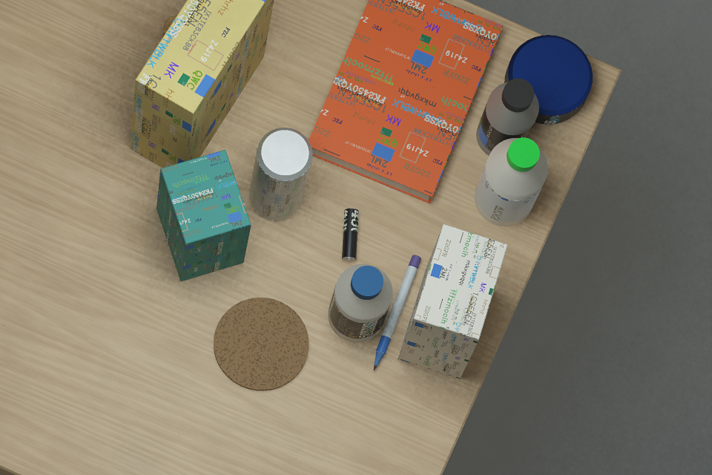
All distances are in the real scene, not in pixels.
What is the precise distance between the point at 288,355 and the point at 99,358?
182 mm

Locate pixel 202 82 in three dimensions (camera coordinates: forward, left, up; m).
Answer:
(2.977, 0.142, 0.144)

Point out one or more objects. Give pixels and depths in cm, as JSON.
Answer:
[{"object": "battery", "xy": [350, 234], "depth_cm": 314.5}]

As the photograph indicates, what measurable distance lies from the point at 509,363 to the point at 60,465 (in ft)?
3.69

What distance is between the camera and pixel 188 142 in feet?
10.00

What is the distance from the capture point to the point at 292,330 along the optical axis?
3122 millimetres

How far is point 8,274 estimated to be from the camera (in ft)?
10.22

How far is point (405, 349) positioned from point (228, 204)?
226 mm

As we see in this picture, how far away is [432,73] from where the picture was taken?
3192 millimetres

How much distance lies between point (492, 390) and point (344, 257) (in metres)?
0.97

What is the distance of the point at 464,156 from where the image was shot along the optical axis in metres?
3.19

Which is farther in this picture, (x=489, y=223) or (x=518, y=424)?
(x=518, y=424)

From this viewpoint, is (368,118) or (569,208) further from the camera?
(569,208)

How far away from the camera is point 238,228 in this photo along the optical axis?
301.8 cm

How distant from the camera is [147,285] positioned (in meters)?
3.13

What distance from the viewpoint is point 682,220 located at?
4.16m

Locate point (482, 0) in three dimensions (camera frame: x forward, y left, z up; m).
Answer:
(4.226, -0.166, 0.311)
